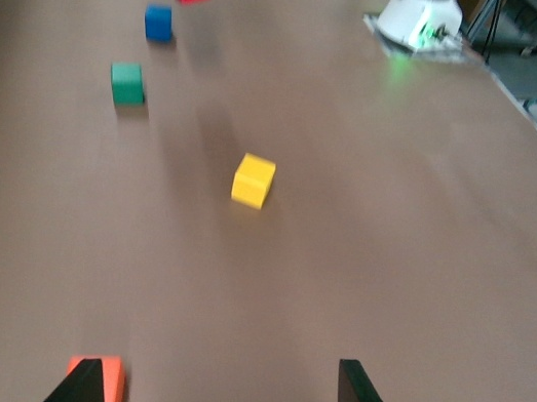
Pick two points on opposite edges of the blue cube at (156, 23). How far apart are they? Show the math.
Real span ≈ 5.2 cm
Opposite edges: (145, 23), (170, 23)
Span in the image = 170 − 145 = 25 px
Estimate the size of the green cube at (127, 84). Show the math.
Real span ≈ 7.1 cm
Opposite edges: (125, 63), (129, 105)
Span in the image = √((129 − 125)² + (105 − 63)²) = 42 px
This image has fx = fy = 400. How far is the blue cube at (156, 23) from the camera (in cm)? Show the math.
Depth = focal length × real span ÷ span in the image = 400 × 5.2 ÷ 25 = 83.2 cm
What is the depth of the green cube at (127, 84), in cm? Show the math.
Depth = focal length × real span ÷ span in the image = 400 × 7.1 ÷ 42 = 67.6 cm
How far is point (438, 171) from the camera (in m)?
0.731
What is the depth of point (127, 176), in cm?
61.0
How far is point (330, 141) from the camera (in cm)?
73.6
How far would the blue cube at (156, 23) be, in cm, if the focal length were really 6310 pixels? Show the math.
Depth = focal length × real span ÷ span in the image = 6310 × 5.2 ÷ 25 = 1312.5 cm
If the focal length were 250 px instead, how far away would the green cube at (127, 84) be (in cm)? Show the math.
Depth = focal length × real span ÷ span in the image = 250 × 7.1 ÷ 42 = 42.3 cm
